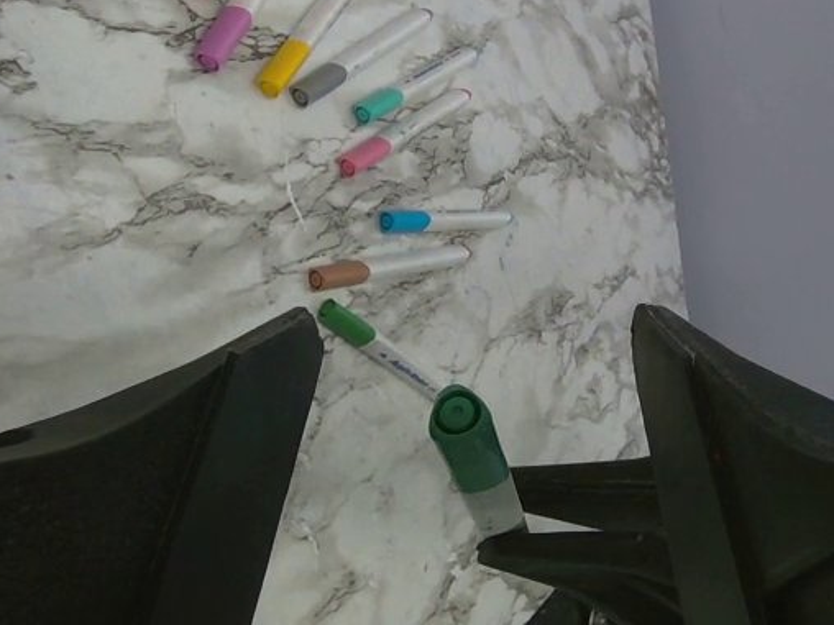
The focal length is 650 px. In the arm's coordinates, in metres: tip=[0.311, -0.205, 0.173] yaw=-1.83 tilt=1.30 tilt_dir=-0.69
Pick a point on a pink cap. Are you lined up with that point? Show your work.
Pink cap: pixel (230, 25)
Where the gripper would land if lowered straight down: (119, 338)
Offset right in the image ≈ 0.025 m
Offset up in the image ≈ 0.134 m
Image right, in the arm's axes = (cos(yaw), sin(yaw)) = (cos(-1.83), sin(-1.83)) = (-0.256, -0.967)
Image up, in the arm's axes = (-sin(yaw), cos(yaw)) = (0.967, -0.256)
Move = offset right × image right + offset up × image up = 0.025 × (-0.256, -0.967) + 0.134 × (0.967, -0.256) = (0.123, -0.058) m
Target = tip + move = (0.311, -0.205) + (0.123, -0.058) = (0.434, -0.263) m
Distance to move = √(0.123² + (-0.058)²) = 0.136 m
Lined up (within 0.02 m)? 0.136 ≥ 0.02, so no
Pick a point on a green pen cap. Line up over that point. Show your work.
Green pen cap: pixel (463, 437)
Where the gripper would land if lowered straight down: (119, 338)
Offset right in the image ≈ -0.010 m (as if seen from straight overhead; perspective puts the point's pixel right of the landing spot)
Offset up in the image ≈ -0.024 m
Image right, in the arm's axes = (cos(yaw), sin(yaw)) = (cos(-1.83), sin(-1.83)) = (-0.256, -0.967)
Image up, in the arm's axes = (-sin(yaw), cos(yaw)) = (0.967, -0.256)
Move = offset right × image right + offset up × image up = -0.010 × (-0.256, -0.967) + (-0.024) × (0.967, -0.256) = (-0.021, 0.016) m
Target = tip + move = (0.311, -0.205) + (-0.021, 0.016) = (0.290, -0.189) m
Distance to move = √((-0.021)² + 0.016²) = 0.026 m
Lined up already (within 0.02 m)? 0.026 ≥ 0.02, so no
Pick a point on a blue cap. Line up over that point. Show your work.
Blue cap: pixel (394, 222)
Where the gripper would land if lowered straight down: (119, 338)
Offset right in the image ≈ 0.133 m
Offset up in the image ≈ 0.067 m
Image right, in the arm's axes = (cos(yaw), sin(yaw)) = (cos(-1.83), sin(-1.83)) = (-0.256, -0.967)
Image up, in the arm's axes = (-sin(yaw), cos(yaw)) = (0.967, -0.256)
Move = offset right × image right + offset up × image up = 0.133 × (-0.256, -0.967) + 0.067 × (0.967, -0.256) = (0.031, -0.146) m
Target = tip + move = (0.311, -0.205) + (0.031, -0.146) = (0.342, -0.351) m
Distance to move = √(0.031² + (-0.146)²) = 0.149 m
Lined up already (within 0.02 m)? 0.149 ≥ 0.02, so no
